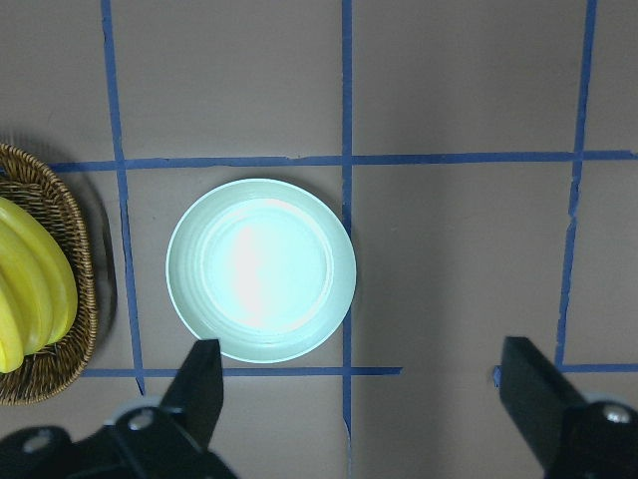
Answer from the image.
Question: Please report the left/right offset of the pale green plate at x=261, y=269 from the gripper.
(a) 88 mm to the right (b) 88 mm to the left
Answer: (b) 88 mm to the left

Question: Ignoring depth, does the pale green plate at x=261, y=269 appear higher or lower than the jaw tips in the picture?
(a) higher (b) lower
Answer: (a) higher

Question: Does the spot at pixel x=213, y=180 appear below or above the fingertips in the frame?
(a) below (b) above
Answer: (b) above

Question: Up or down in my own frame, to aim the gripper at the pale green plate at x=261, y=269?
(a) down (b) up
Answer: (a) down

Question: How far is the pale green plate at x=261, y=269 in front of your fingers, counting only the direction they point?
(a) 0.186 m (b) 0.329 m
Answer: (b) 0.329 m

